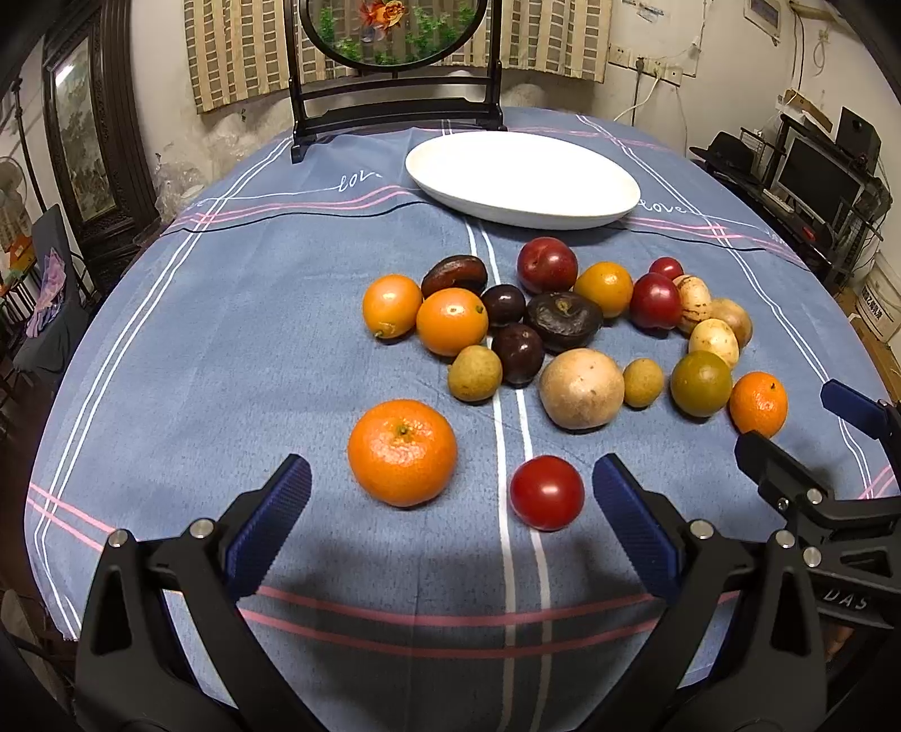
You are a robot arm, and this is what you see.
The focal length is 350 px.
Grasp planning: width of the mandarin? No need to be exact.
about 4cm
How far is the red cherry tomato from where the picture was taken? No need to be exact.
about 12cm
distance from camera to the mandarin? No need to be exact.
about 13cm
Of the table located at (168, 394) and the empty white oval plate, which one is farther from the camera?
the empty white oval plate
